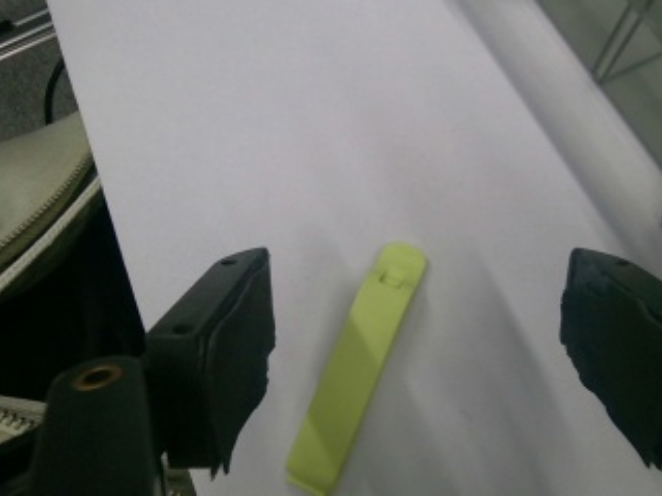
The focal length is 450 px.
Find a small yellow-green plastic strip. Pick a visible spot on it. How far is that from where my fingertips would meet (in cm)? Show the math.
Where the fingertips would meet: at (413, 274), depth ≈ 11.2 cm
Small yellow-green plastic strip: at (358, 362), depth ≈ 11.8 cm
Ahead = object depth - fingertip depth = 11.8 - 11.2 = 0.6 cm
Right of the fingertips ≈ -1.4 cm
Down from the fingertips ≈ 2.4 cm
Straight-line distance = √(ahead² + right² + down²) = √(0.6² + (-1.4)² + 2.4²) = 2.8 cm
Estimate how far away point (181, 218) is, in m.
0.138
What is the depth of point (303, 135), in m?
0.142
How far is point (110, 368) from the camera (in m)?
0.063
